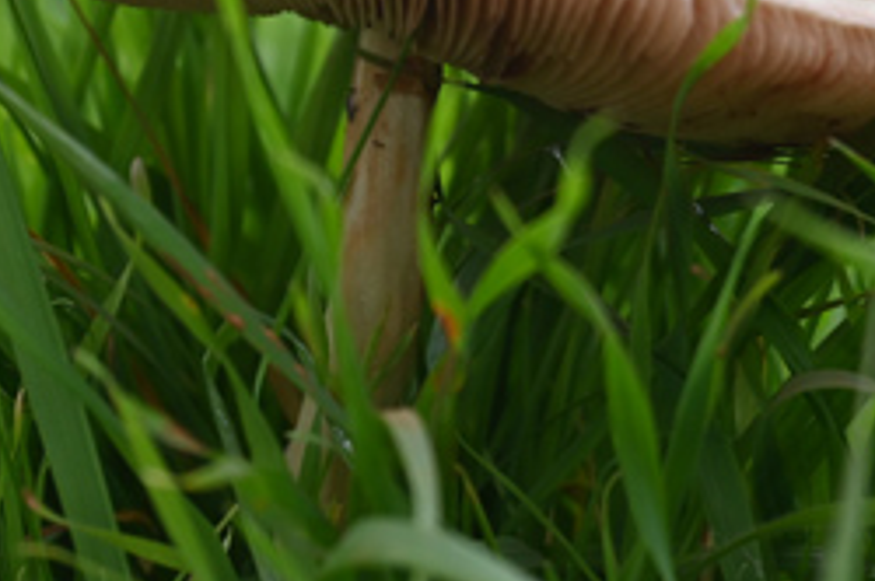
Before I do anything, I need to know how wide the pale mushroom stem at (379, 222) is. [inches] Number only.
0.3
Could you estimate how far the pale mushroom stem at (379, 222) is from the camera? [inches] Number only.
8.7
